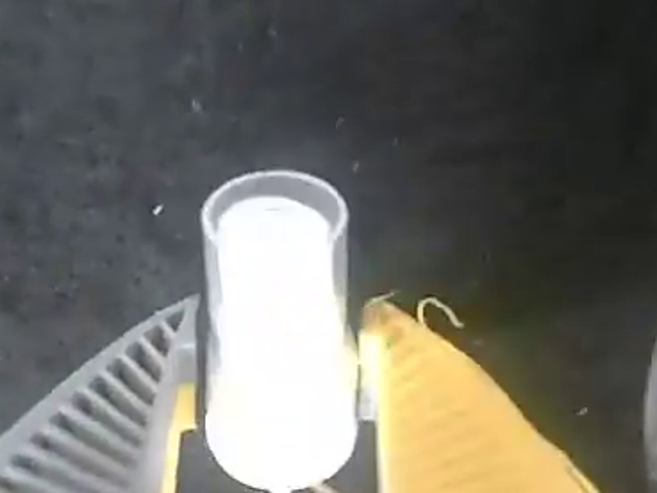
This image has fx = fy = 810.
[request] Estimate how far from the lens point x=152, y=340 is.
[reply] 12.1cm
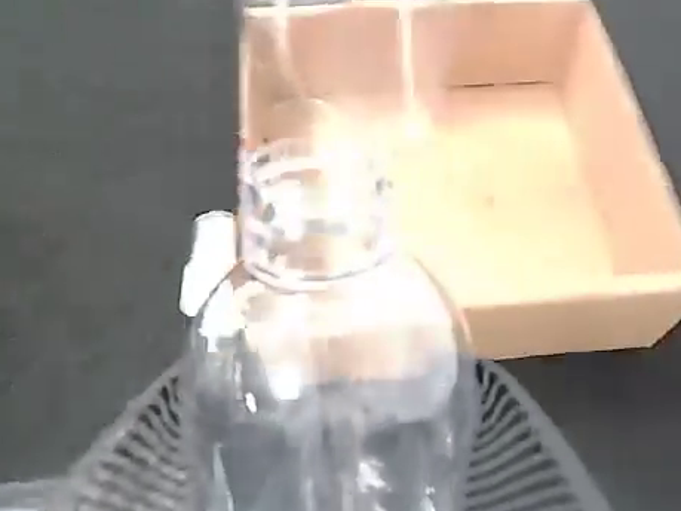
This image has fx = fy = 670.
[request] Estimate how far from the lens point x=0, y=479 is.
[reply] 24.8cm
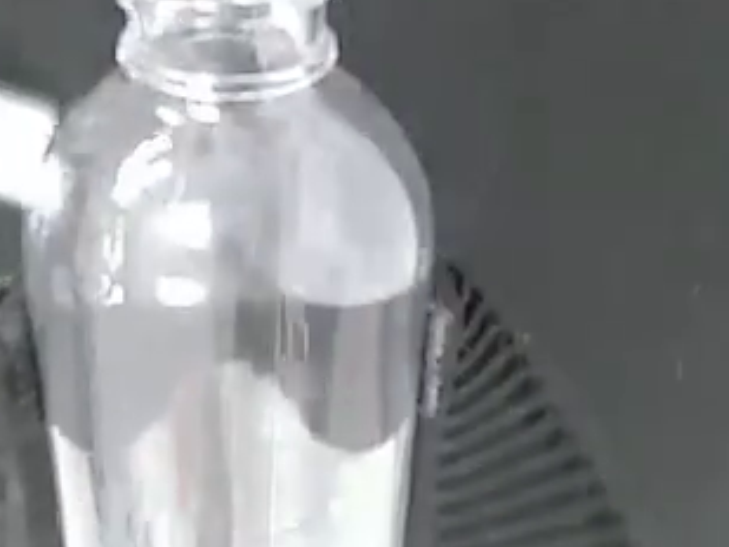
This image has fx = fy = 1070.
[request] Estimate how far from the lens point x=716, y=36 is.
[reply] 26.4cm
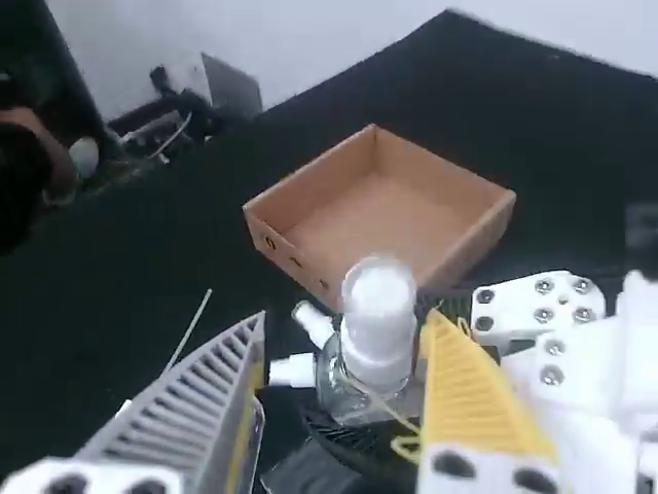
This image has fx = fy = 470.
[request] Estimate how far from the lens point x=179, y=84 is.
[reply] 161.9cm
